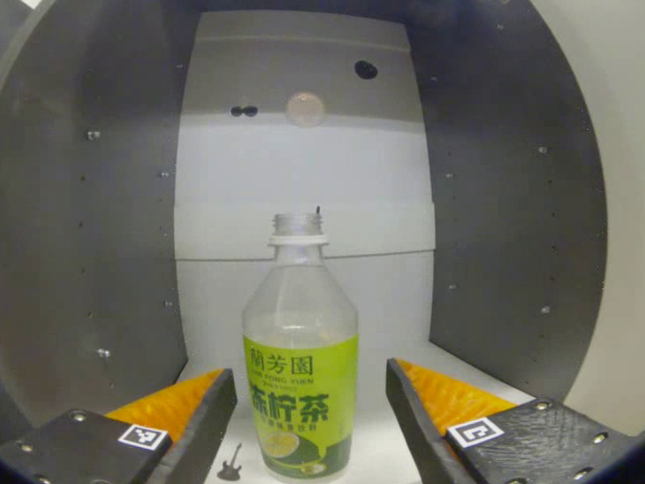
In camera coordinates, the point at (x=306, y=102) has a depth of 402mm.
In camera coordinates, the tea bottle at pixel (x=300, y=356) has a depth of 137mm.
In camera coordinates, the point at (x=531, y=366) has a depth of 238mm.
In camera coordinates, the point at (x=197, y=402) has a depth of 103mm.
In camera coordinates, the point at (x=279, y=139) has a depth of 397mm.
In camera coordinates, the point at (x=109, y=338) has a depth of 180mm.
